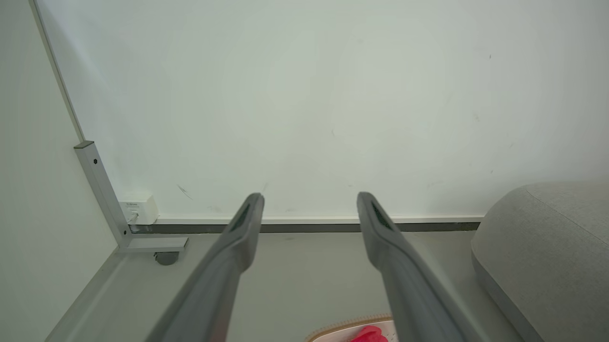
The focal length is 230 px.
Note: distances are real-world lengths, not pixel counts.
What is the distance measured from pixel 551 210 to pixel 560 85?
452mm

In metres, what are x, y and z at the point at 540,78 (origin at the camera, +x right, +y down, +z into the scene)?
(0.672, -0.296, 0.627)

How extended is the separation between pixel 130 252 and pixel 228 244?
2.545ft

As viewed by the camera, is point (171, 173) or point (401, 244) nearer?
point (401, 244)

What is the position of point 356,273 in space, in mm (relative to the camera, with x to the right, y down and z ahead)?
(156, 281, 703)

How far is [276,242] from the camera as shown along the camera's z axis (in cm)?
79.9

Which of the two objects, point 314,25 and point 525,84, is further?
point 525,84

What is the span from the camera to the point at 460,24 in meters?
0.561

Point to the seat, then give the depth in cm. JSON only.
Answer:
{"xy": [547, 247], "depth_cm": 44.3}

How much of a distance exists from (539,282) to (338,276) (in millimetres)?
458

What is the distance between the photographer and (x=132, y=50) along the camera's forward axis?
1.799ft

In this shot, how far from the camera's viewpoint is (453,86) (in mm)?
632

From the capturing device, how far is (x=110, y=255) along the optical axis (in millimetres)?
610

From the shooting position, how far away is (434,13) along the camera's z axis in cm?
54.8

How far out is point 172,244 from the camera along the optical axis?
670 mm

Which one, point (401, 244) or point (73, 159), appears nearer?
point (401, 244)

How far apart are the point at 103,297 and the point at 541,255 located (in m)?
1.041

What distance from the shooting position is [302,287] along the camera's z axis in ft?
2.150
